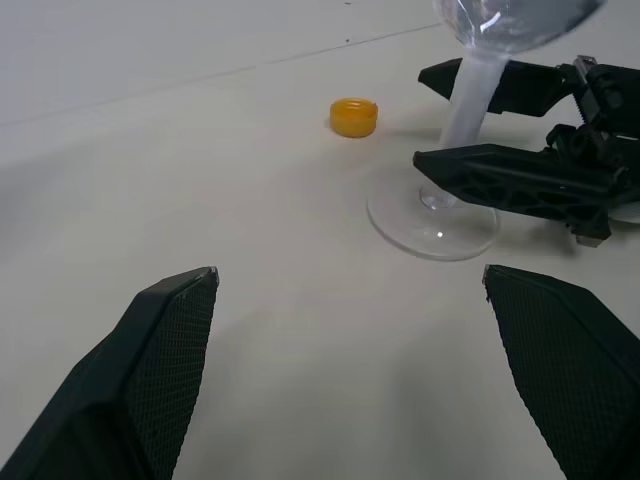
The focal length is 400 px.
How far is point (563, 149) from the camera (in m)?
0.181
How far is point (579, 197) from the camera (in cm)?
15.7
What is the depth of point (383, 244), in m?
0.193
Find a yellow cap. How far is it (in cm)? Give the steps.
Location: (353, 116)
Endpoints: (329, 118), (377, 118)
Size in the image = 377 - 329 = 48 px
Actual size ≈ 2.9 cm
Distance from the camera = focal length * actual size / size in the image = 400 * 2.9 / 48 = 24.2 cm
